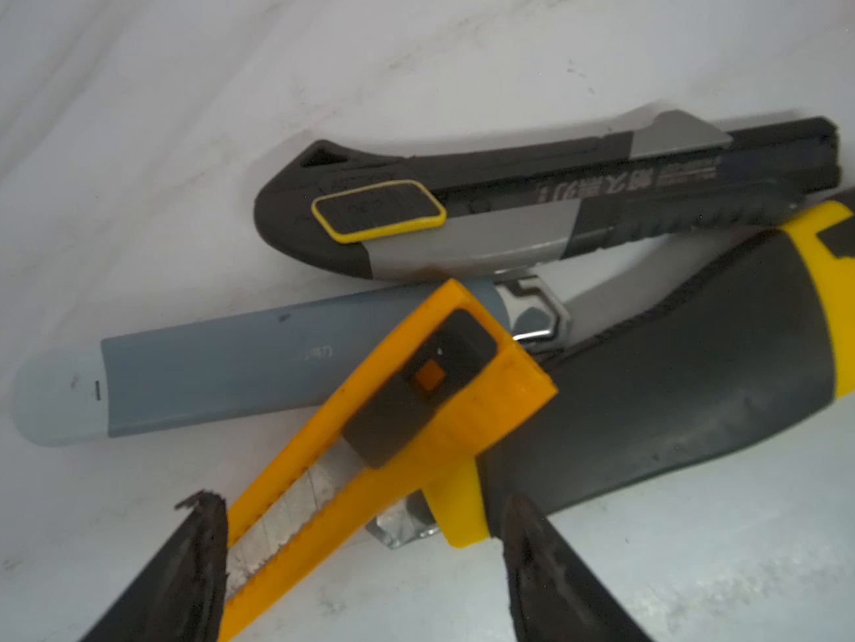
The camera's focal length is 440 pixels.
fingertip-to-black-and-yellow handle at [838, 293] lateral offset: 11.2 centimeters right
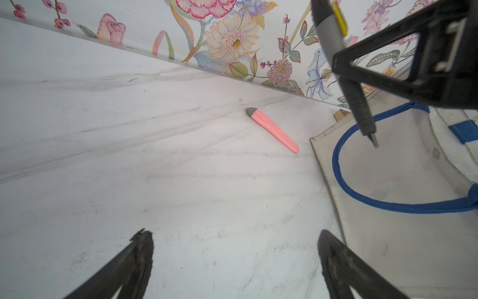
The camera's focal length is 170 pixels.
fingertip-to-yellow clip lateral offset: 9.1 centimeters right
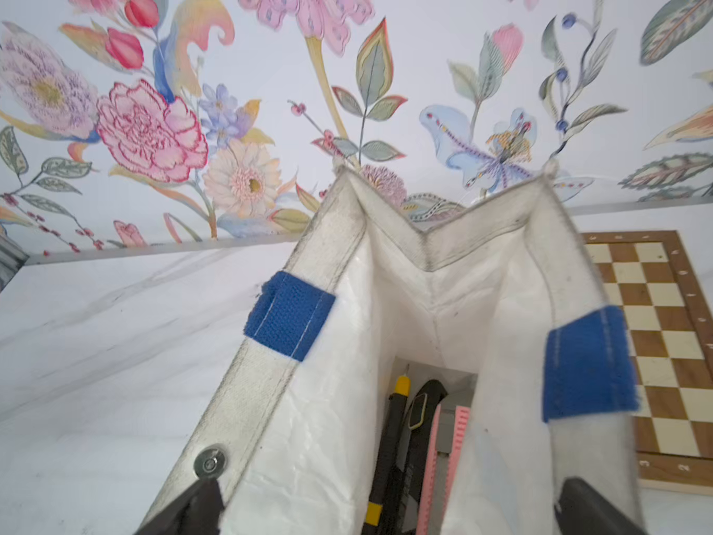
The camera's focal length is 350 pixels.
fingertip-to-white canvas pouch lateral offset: 5.2 centimeters right
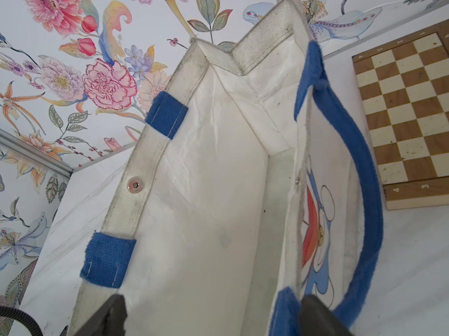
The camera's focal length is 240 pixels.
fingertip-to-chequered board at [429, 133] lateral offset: 25.3 centimeters right
